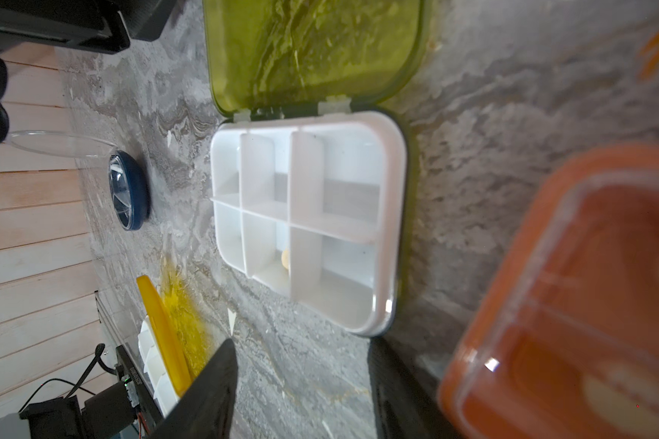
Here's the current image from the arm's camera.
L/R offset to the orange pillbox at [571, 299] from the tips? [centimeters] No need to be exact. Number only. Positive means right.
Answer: +6
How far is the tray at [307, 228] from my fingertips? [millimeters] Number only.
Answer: 44
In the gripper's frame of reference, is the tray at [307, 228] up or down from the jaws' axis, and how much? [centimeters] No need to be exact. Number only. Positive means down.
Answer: -4
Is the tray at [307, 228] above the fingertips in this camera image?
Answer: yes
